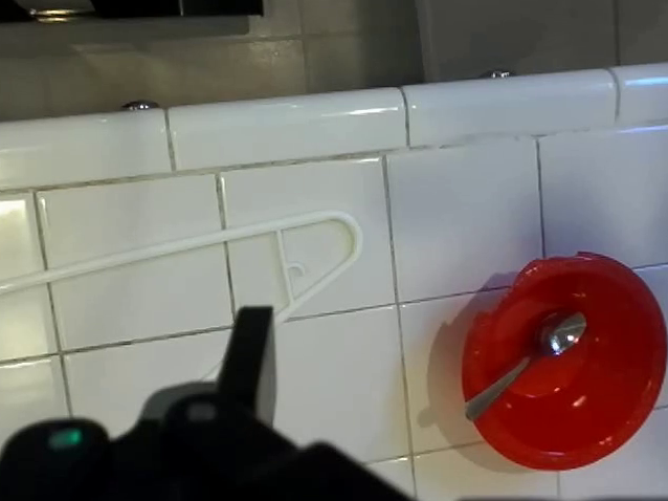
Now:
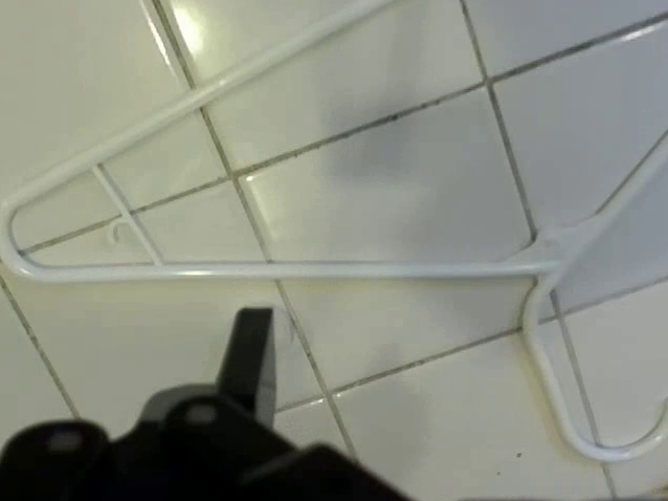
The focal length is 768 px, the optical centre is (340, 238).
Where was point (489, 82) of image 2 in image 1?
[61, 353]
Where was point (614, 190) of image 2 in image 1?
hidden
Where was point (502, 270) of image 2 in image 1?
hidden
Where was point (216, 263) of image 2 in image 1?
out of view
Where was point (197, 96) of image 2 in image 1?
out of view
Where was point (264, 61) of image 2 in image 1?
out of view
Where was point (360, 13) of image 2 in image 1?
out of view
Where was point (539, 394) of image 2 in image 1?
out of view
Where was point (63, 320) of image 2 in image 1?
out of view
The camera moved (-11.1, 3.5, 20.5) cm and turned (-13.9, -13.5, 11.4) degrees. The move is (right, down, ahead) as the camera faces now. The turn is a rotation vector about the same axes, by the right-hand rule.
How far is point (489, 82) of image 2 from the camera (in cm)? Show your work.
In image 1: (61, 353)
Lens distortion: small
Corrected for the turn = (61, 353) rotated by (13.9, 13.5, -11.4) degrees = (263, 197)
Parallax in x = 263 − 489 = -226 px
Pixels from centre = 263 − 340 = -77 px
Depth = (focal length × move right − pixels from centre × move ahead) / parallax = (768 × (-11.1) − (-77) × 20.5) / (-226) = (-8524.8 − (-1578.5)) / (-226) = -6946.3 / (-226) = 30.7 cm
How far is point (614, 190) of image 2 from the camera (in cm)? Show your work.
In image 1: hidden, so can't triangulate
Depth by eye ≈ 32.6 cm
